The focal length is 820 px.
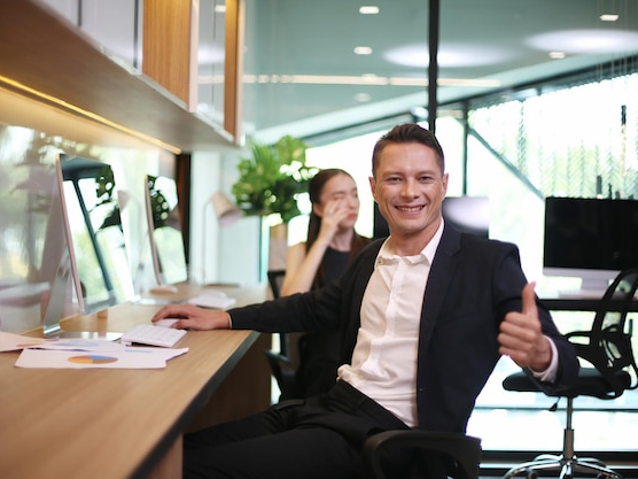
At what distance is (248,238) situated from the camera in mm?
5662

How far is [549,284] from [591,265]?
0.28m

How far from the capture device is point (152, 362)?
7.03 ft

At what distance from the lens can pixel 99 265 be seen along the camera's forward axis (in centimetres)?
273

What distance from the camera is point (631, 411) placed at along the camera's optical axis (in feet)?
17.0

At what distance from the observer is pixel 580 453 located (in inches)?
196

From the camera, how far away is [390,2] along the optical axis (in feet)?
17.6

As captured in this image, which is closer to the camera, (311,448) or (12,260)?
(311,448)

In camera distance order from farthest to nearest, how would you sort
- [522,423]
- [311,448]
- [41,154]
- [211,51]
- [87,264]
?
[522,423]
[211,51]
[41,154]
[87,264]
[311,448]

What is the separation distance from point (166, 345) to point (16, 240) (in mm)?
790

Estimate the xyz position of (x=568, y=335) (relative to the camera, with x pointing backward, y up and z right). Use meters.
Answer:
(-4.38, -0.52, 1.33)

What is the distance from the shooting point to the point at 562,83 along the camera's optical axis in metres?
5.24

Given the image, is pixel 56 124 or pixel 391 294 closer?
pixel 391 294

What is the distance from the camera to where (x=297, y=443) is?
2.07m

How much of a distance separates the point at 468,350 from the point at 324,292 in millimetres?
673

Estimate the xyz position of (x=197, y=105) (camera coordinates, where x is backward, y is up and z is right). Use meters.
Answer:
(-3.59, 0.58, -0.53)

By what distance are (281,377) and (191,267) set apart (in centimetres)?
227

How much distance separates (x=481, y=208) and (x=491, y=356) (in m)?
2.83

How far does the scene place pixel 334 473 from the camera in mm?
2062

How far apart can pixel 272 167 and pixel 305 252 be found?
1.50m

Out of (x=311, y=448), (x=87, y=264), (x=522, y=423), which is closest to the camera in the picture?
(x=311, y=448)

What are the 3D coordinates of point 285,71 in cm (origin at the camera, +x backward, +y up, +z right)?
(-555, 113, -23)
